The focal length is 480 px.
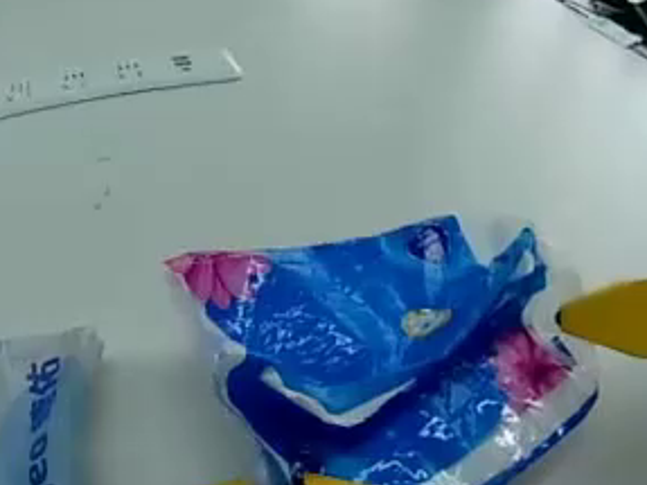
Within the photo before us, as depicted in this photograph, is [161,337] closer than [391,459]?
No

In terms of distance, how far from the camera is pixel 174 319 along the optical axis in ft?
0.616

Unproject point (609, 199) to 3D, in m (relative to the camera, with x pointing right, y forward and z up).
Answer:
(0.232, 0.334, 0.037)

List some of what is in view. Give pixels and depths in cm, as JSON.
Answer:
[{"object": "long white power strip", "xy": [50, 93], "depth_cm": 28.5}, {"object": "white table", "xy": [400, 71], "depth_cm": 39.6}]

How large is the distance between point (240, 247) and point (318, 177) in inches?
2.83

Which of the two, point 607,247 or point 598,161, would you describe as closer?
point 607,247

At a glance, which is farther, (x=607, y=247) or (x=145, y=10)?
(x=145, y=10)

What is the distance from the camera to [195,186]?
0.245 m

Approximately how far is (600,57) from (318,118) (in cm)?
64.0

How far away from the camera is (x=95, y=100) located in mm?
287

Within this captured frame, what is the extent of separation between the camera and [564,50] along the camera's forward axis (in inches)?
24.19

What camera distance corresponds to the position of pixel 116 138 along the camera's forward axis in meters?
0.262

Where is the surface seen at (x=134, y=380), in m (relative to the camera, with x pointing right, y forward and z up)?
(-0.071, 0.165, -0.052)

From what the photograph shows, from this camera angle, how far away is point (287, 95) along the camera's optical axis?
0.327 metres

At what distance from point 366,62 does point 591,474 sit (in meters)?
0.354

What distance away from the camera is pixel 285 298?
0.145 meters

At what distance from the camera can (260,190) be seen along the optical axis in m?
0.252

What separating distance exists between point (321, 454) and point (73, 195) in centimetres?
18.8
